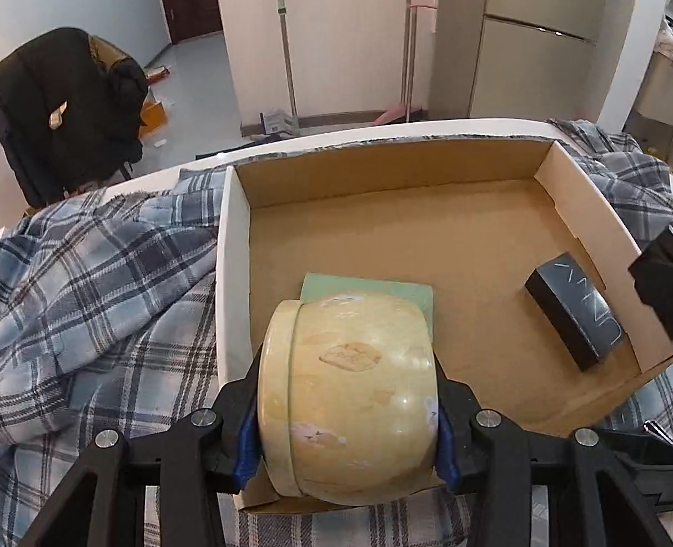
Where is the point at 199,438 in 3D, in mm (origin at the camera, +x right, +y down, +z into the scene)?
(-33, 39, 70)

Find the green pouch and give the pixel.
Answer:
(375, 285)

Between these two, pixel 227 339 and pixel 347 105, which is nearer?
pixel 227 339

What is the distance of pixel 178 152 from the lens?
158.1cm

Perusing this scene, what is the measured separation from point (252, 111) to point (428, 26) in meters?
0.925

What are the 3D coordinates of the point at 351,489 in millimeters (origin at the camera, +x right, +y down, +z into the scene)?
(4, 58, 78)

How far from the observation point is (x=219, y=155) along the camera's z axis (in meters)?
0.285

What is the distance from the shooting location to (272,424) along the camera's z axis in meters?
0.079

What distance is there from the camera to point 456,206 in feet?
0.734

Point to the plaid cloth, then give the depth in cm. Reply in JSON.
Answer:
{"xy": [86, 290], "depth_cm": 17.6}

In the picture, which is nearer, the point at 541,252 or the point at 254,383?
the point at 254,383

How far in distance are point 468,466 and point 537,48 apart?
4.407ft

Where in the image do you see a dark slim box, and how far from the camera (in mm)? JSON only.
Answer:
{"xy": [574, 317], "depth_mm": 156}

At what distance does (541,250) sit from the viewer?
0.202 meters

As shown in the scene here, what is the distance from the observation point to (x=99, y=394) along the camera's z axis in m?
0.152

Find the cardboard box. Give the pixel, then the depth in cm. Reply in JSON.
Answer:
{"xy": [230, 245], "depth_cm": 16.7}

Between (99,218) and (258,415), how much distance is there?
0.191 meters

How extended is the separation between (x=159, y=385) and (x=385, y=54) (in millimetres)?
1562

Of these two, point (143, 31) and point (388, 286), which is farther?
point (143, 31)

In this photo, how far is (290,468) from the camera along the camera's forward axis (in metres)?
0.078

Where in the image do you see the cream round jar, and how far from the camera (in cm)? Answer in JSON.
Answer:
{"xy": [347, 390], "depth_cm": 8.1}

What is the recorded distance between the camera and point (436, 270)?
7.70 inches
